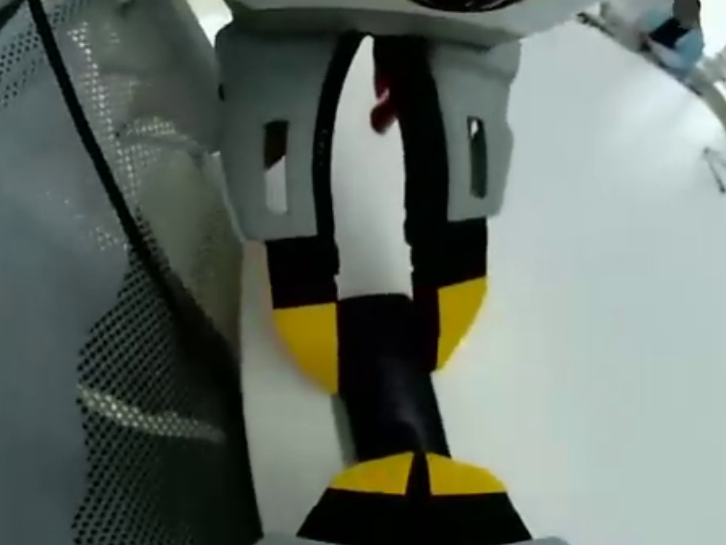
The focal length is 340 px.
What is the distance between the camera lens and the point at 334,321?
11.3 centimetres

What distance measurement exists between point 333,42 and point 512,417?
0.166m

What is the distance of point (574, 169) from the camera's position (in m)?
0.228

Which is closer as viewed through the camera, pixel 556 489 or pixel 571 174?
pixel 556 489

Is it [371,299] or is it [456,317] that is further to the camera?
[371,299]

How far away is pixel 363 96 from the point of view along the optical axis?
0.227m

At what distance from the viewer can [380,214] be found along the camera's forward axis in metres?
0.182

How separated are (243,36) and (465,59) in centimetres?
6.4

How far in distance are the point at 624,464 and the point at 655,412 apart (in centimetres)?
4.6

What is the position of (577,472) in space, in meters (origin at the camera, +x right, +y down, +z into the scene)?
(0.107, 0.105, 0.129)

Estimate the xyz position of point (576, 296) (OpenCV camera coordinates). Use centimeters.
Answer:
(12.6, 1.3, 17.6)

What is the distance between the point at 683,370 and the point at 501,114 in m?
0.233

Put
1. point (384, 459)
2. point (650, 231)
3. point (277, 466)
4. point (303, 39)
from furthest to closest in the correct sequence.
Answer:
1. point (650, 231)
2. point (277, 466)
3. point (384, 459)
4. point (303, 39)

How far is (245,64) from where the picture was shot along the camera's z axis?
74mm

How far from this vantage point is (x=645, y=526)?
0.111 m

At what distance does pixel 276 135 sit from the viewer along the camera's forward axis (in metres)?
0.090

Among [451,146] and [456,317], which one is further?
[456,317]

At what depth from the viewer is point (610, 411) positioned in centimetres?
14.6

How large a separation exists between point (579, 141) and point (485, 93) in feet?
0.750

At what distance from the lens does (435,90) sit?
9.1 centimetres

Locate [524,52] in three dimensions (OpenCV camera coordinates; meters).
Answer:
(0.184, -0.272, 0.320)

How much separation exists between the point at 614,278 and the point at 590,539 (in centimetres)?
17.0

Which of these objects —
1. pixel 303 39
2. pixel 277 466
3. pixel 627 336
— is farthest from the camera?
pixel 627 336
